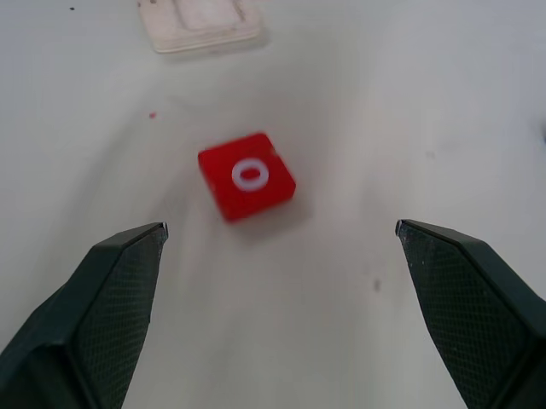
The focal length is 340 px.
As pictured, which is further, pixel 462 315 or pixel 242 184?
pixel 242 184

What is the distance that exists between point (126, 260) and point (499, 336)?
0.250ft

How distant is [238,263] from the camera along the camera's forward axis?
145mm

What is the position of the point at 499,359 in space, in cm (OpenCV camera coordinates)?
(4.3, 2.9, 6.1)

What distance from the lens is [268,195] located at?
149mm

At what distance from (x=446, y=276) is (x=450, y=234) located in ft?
0.04

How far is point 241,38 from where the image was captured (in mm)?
202

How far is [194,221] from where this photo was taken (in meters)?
0.15

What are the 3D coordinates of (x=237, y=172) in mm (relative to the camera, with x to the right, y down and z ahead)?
(-14, -14, 151)

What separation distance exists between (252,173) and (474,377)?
0.357 ft

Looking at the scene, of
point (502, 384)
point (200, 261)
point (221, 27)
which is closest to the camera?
point (502, 384)

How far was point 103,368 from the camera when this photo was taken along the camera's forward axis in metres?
0.06

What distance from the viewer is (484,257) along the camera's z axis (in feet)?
0.23

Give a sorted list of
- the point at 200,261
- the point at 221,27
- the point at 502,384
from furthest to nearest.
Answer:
the point at 221,27, the point at 200,261, the point at 502,384

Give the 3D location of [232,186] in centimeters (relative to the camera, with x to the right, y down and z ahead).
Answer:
(-1.6, -0.8, 14.8)

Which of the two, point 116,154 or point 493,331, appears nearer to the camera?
point 493,331

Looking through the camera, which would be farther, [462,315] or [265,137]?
[265,137]

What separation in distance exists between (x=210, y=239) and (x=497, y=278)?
0.11 metres

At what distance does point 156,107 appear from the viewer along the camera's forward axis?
6.96 inches

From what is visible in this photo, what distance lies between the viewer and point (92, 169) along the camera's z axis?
159 millimetres

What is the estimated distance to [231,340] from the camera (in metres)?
0.13

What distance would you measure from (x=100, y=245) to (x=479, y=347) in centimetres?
8.3

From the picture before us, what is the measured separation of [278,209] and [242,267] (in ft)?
0.11
